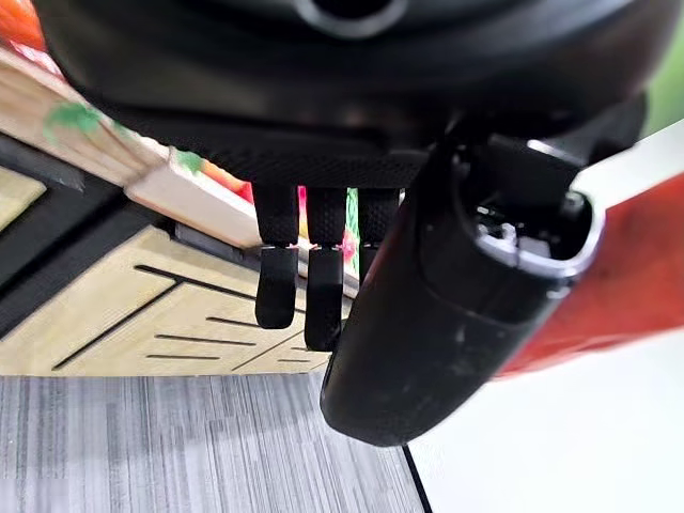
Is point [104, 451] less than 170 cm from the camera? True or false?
true
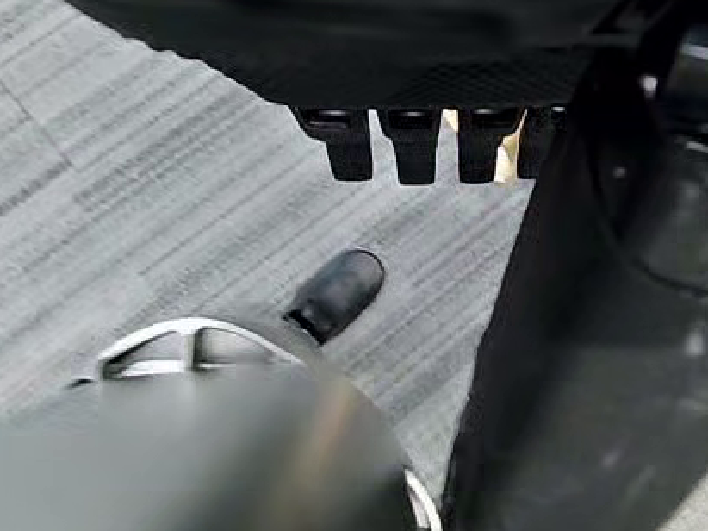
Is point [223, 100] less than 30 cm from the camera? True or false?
false
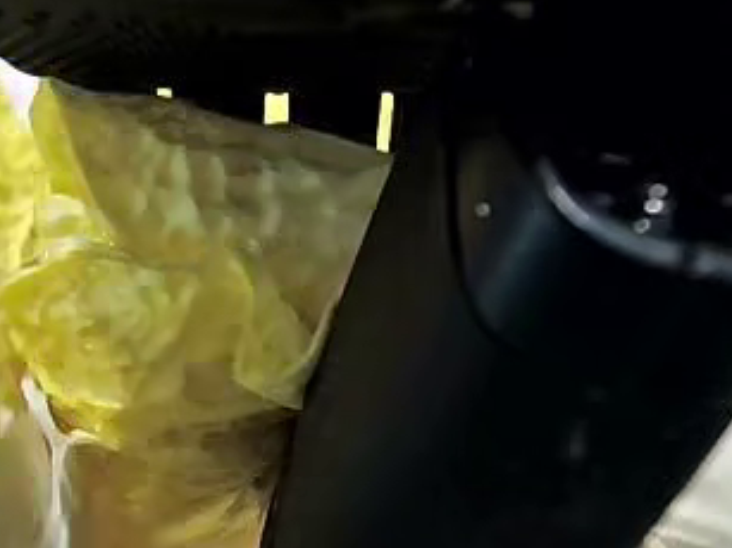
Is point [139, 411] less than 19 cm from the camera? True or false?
true
